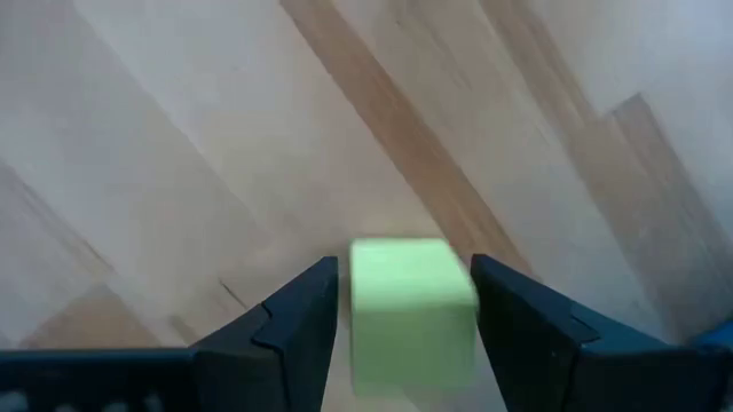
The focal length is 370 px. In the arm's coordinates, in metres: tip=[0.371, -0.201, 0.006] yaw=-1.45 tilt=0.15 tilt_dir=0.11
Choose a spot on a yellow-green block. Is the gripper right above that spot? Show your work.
Yellow-green block: pixel (410, 309)
Going straight down, the gripper lands at: (409, 270)
Error right in the image ≈ -0.001 m
Error up in the image ≈ -0.003 m
Image right, in the arm's axes = (cos(yaw), sin(yaw)) = (cos(-1.45), sin(-1.45)) = (0.121, -0.993)
Image up, in the arm's axes = (-sin(yaw), cos(yaw)) = (0.993, 0.121)
Move = error right × image right + error up × image up = -0.001 × (0.121, -0.993) + (-0.003) × (0.993, 0.121) = (-0.003, 0.001) m
Goal = tip + move = (0.371, -0.201) + (-0.003, 0.001) = (0.368, -0.200) m
Length of the move = √((-0.003)² + 0.001²) = 0.003 m
Lined up (within 0.02 m)? 0.003 < 0.02, so yes
